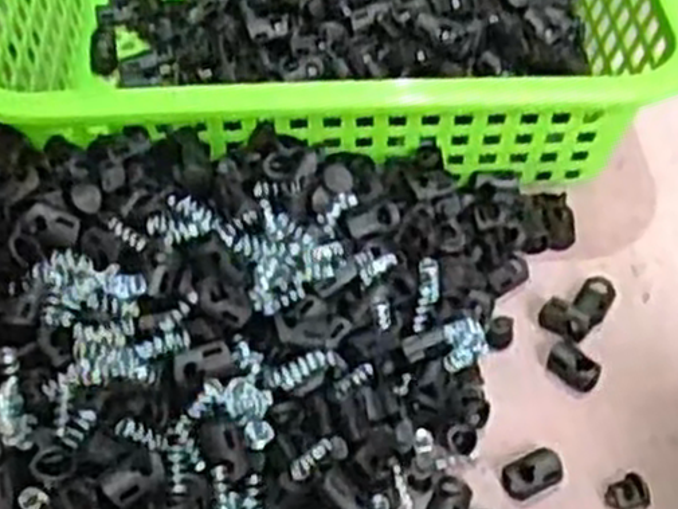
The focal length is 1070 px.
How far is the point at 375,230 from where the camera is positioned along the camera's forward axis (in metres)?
0.397

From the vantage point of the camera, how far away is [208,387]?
0.344 meters

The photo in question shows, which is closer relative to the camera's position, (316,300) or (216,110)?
(316,300)

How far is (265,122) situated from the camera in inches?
16.59

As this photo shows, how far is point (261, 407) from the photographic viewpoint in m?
0.348

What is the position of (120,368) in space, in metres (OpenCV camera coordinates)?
(-0.070, 0.036, 0.343)

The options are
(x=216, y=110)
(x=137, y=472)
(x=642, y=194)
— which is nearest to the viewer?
(x=137, y=472)

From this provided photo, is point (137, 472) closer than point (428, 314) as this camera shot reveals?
Yes

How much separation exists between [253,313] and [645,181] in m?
0.209

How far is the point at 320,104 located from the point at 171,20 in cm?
15.4

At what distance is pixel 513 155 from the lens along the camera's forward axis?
44.3 cm

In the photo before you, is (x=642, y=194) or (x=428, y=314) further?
(x=642, y=194)

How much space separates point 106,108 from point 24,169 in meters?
0.040

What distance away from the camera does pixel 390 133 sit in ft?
1.393

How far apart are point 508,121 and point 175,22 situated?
0.199 meters

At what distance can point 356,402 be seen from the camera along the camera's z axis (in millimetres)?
363

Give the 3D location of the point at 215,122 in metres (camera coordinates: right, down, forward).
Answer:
(-0.049, -0.052, 0.421)

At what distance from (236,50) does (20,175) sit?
0.486 ft

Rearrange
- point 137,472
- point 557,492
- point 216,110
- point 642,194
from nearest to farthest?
point 137,472
point 557,492
point 216,110
point 642,194

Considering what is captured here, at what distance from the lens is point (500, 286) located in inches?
16.85

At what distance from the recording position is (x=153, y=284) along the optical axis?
36.1 cm

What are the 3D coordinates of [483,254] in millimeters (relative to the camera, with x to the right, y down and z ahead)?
(58, 0, 425)

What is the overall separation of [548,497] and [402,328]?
78 millimetres
